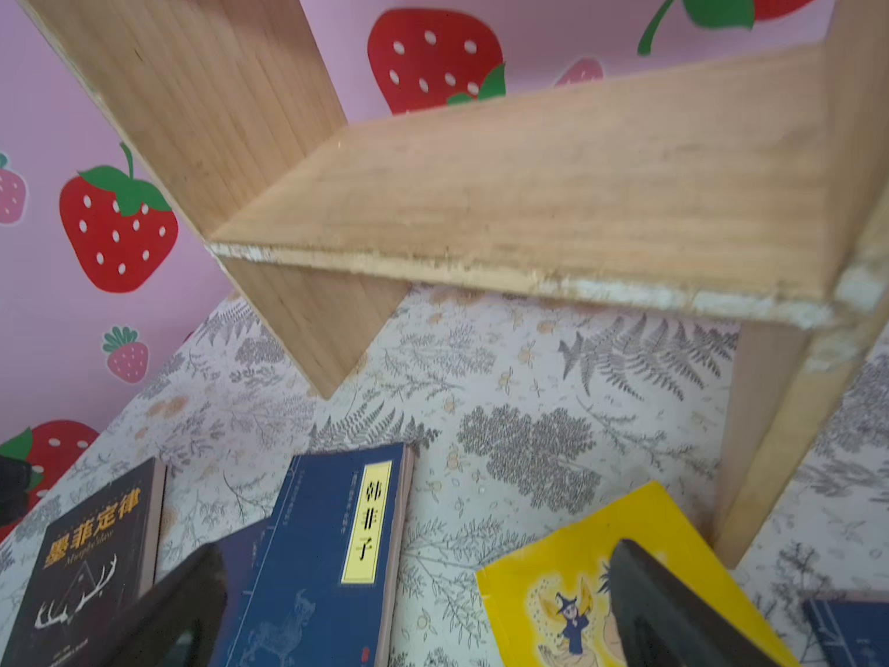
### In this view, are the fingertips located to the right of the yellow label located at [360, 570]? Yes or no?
Yes

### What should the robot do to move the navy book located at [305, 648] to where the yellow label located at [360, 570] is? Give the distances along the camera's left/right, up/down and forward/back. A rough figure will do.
35 mm to the right, 39 mm up, 24 mm forward

